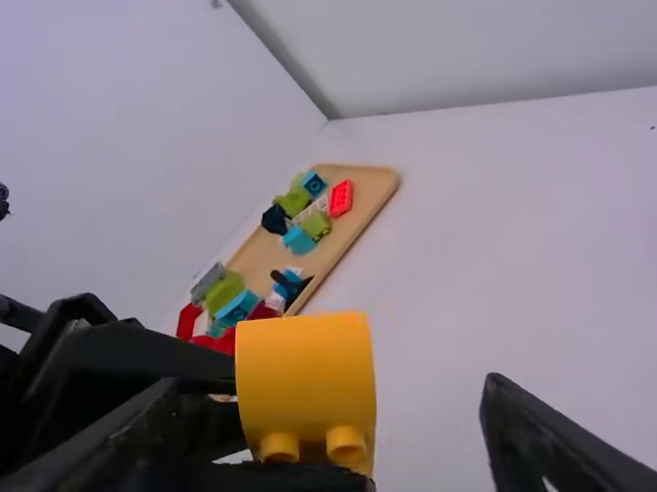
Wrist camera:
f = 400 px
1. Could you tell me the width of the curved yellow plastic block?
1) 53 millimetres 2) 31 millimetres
2)
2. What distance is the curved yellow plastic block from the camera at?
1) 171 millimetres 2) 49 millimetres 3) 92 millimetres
3)
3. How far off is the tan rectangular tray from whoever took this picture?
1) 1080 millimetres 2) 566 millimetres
2)
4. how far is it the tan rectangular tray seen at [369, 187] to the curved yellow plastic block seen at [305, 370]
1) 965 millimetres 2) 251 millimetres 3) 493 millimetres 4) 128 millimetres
3)
